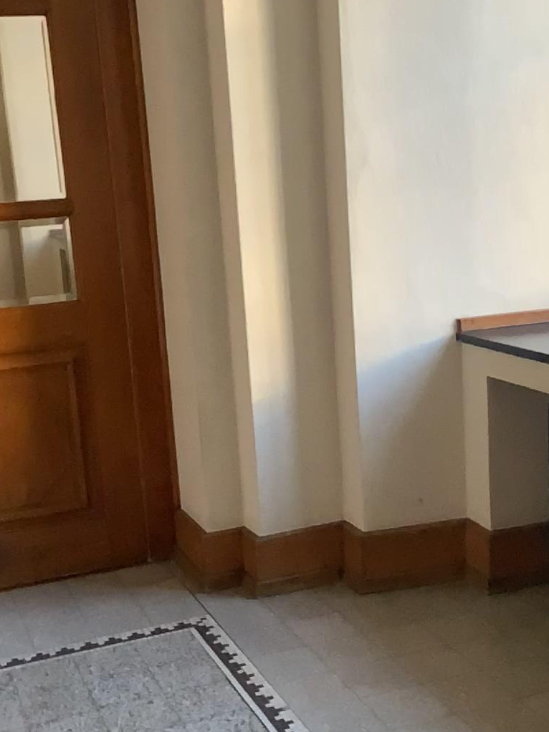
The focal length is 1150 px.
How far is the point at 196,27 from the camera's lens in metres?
3.88

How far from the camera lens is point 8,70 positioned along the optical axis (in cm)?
406

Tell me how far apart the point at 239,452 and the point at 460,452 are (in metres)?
0.78

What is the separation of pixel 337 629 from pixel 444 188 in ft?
5.00

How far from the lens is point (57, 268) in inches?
168

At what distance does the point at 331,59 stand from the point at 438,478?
4.95 ft

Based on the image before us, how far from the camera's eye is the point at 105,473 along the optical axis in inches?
175

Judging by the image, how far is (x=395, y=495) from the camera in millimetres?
4105

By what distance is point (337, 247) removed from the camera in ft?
12.8

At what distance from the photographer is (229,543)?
416 cm

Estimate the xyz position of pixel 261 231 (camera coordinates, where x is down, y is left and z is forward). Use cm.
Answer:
(-46, 4, 396)

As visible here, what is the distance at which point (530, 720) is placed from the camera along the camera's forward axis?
308 centimetres

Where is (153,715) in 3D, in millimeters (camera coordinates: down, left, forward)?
(998, 344, 3253)

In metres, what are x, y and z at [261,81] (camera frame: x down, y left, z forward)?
(-0.96, 0.04, 3.88)

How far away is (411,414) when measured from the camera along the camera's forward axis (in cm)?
404
